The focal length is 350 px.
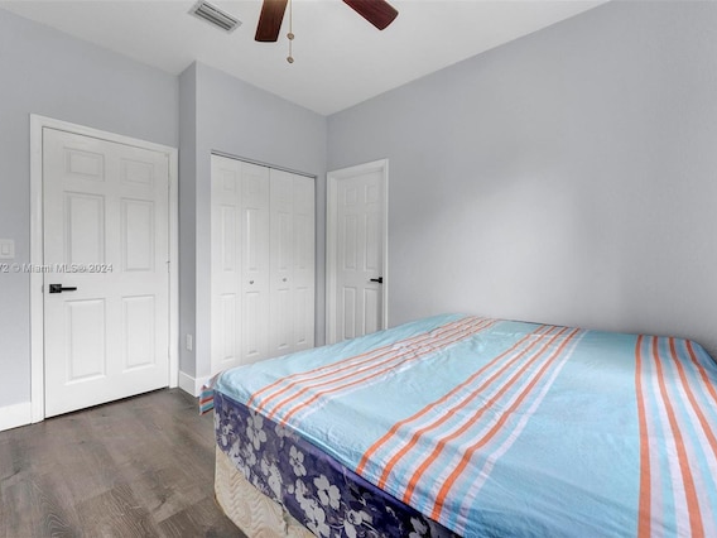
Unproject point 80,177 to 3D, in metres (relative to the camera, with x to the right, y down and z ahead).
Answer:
(-1.95, -0.64, 2.40)

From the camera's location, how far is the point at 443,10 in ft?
7.07

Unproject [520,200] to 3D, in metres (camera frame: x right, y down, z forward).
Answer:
(1.11, -0.47, 2.38)

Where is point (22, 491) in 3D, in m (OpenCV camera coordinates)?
(-1.56, 1.03, 1.58)

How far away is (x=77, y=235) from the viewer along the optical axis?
2389 millimetres

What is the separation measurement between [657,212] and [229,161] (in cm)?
300

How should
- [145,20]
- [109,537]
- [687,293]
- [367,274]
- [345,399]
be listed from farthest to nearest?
[367,274], [145,20], [687,293], [109,537], [345,399]

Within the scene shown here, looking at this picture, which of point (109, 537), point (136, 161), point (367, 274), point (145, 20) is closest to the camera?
point (109, 537)

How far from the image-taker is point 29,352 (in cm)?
222

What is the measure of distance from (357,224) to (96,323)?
2.30m

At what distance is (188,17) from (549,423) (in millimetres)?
2866

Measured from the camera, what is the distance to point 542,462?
727mm

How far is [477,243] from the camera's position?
2.59m

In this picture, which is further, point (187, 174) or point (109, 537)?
point (187, 174)

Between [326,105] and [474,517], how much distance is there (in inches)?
140

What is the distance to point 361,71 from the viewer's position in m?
2.83

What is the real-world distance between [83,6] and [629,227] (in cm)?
352

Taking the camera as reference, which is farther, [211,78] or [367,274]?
[367,274]

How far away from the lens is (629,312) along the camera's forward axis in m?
2.04

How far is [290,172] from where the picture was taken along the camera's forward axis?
3.44 metres

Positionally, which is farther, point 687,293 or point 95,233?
point 95,233

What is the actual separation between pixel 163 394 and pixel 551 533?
290 centimetres

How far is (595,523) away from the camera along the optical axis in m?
0.58
